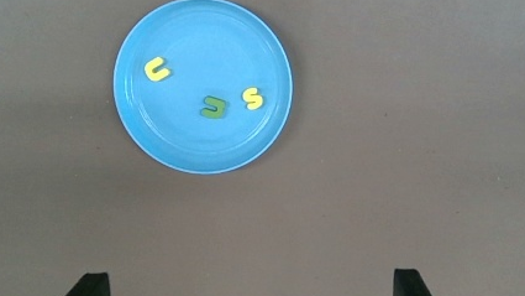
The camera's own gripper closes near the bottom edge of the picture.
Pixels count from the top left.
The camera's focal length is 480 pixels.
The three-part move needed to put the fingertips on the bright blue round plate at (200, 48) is 0.087 m left, 0.087 m up and 0.388 m forward.
